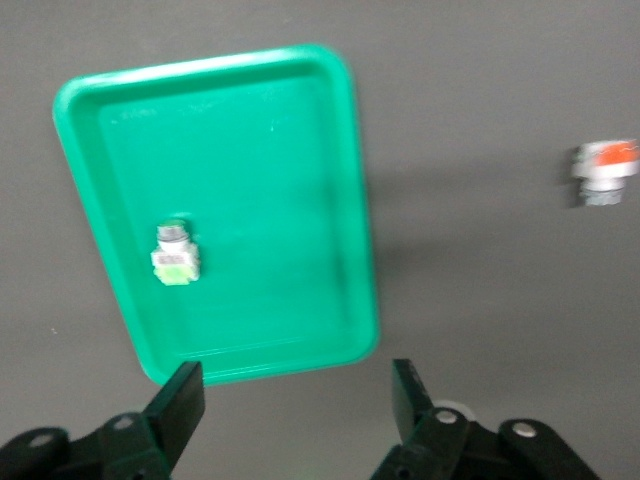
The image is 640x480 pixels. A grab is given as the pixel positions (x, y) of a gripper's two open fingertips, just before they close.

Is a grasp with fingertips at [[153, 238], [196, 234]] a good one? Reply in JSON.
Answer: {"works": true}

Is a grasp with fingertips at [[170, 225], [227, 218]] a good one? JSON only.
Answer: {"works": false, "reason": "finger_hits_object"}

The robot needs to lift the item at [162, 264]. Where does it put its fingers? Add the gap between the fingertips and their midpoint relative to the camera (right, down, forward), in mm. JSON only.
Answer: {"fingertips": [[150, 250], [206, 247]], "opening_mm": 59, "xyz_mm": [-151, 5, 405]}

